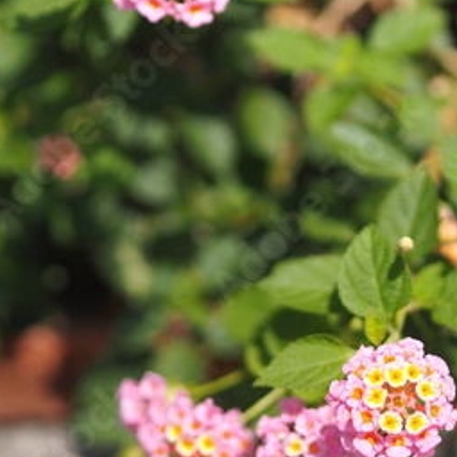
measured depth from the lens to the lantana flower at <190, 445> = 36 cm.
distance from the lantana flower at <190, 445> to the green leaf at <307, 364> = 4 cm.
